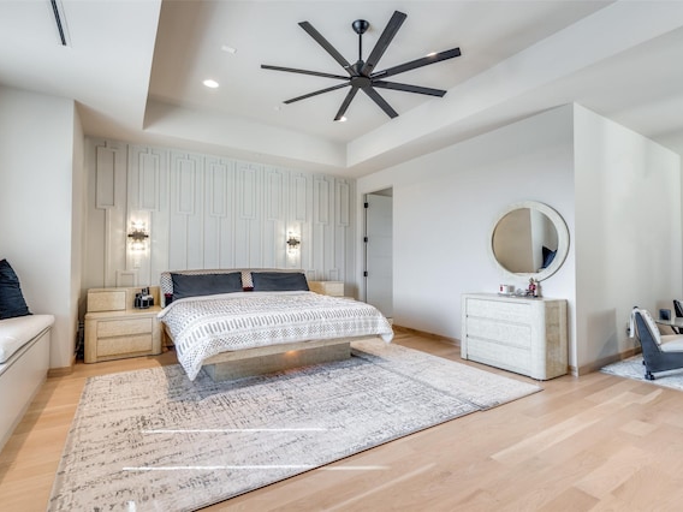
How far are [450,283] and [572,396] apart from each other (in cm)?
218

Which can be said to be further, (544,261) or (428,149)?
(428,149)

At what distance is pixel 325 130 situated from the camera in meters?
5.40

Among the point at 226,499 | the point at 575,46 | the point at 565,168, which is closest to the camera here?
the point at 226,499

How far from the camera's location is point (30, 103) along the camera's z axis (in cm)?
344

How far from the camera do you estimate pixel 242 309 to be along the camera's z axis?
3660 mm

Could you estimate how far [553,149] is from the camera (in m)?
3.79

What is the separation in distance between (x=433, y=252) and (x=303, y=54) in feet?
10.6

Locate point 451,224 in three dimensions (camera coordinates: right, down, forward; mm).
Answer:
(1570, -451, 5028)

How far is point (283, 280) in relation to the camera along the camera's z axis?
5.39m

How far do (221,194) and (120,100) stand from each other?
2041mm

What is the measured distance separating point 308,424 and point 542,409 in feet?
6.03

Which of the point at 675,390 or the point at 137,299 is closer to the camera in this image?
the point at 675,390

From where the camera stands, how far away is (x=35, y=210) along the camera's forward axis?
3.45 meters

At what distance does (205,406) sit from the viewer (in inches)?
110

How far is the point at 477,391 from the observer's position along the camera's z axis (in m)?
3.11

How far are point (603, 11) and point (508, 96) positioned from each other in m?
0.90

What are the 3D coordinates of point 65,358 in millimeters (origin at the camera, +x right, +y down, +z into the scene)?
(-2760, 1031, 3563)

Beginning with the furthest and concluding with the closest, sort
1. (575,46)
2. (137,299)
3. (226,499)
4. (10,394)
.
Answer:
(137,299) > (575,46) > (10,394) > (226,499)

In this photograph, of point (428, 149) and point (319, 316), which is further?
point (428, 149)

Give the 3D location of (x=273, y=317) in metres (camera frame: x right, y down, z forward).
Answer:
(-0.64, 0.59, 3.35)

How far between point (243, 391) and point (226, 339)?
0.50m

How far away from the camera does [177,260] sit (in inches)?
204
